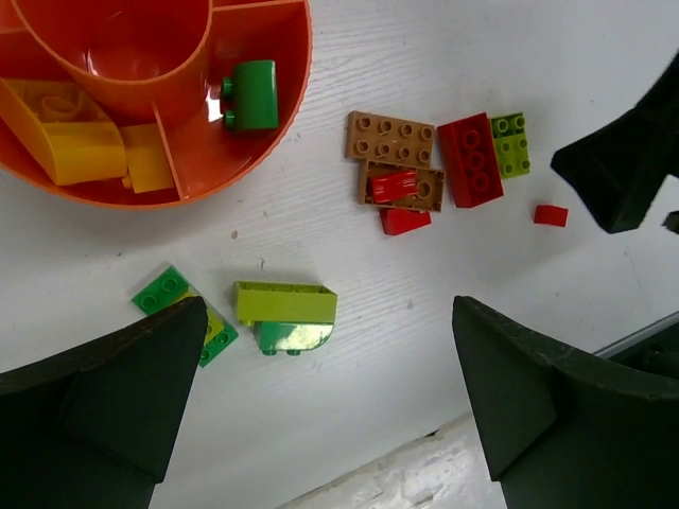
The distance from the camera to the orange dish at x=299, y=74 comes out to 19 cm.
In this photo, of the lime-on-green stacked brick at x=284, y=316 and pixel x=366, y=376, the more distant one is pixel x=366, y=376.
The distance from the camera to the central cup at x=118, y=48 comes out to 22 cm.
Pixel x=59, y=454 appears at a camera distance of 7 cm.
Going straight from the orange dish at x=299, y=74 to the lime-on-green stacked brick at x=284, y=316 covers 14 cm.
